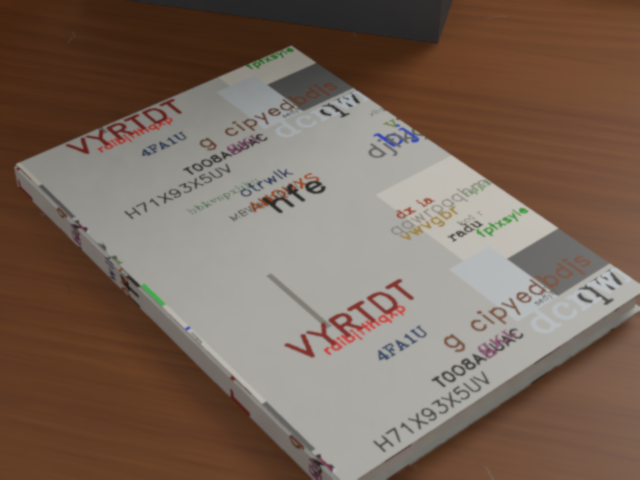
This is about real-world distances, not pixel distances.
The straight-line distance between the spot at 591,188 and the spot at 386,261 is 10.2 cm.
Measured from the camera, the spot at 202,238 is 46.5 cm away.
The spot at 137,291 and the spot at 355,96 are 14.2 cm apart.
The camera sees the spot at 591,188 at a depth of 50.6 cm.
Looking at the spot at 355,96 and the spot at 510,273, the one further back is the spot at 355,96.
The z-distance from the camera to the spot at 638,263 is 47.2 cm.
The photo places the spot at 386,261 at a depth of 45.6 cm.
